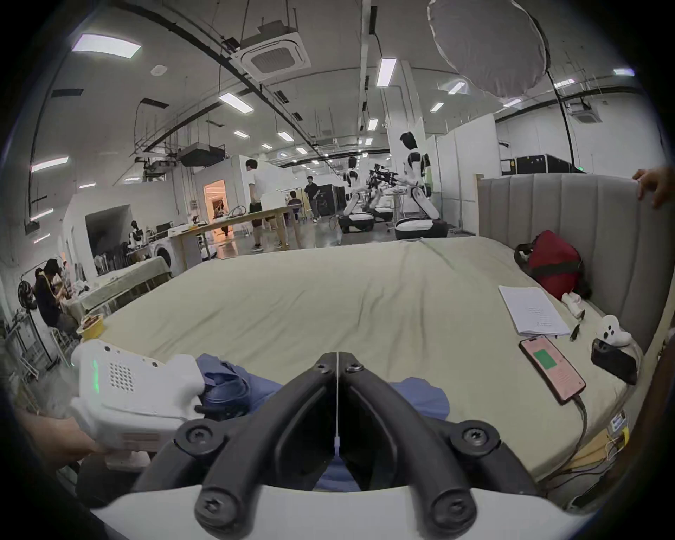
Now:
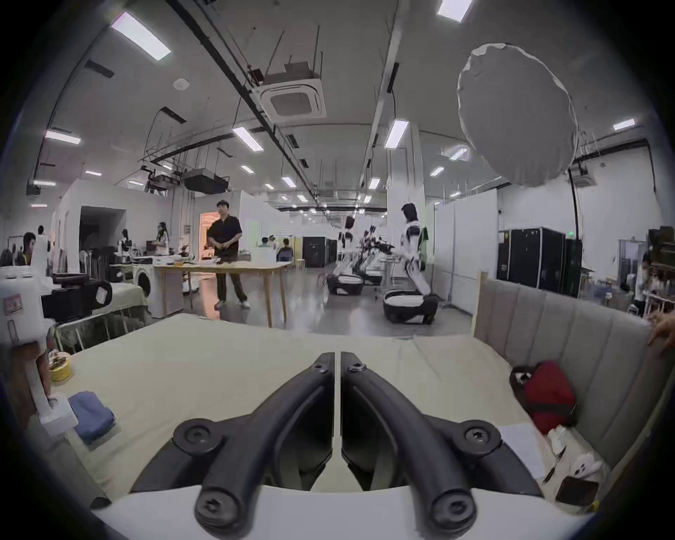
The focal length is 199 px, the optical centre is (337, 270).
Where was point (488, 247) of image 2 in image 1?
[492, 170]
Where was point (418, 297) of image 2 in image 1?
[427, 221]
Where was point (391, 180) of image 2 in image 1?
[390, 118]
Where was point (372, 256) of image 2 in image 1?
[380, 193]
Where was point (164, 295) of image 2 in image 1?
[185, 264]
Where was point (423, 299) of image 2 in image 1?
[432, 222]
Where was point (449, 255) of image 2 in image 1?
[456, 183]
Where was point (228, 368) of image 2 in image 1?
[251, 278]
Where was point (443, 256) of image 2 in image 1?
[450, 185]
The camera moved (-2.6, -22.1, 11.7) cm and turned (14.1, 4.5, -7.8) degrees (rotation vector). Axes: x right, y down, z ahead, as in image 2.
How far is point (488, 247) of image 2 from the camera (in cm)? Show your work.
Match in image 1: (492, 170)
Lens distortion: too large to triangulate
Depth ~ 216.4 cm
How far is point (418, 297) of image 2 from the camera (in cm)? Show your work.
Match in image 1: (427, 221)
Lens distortion: too large to triangulate
Depth ~ 244.2 cm
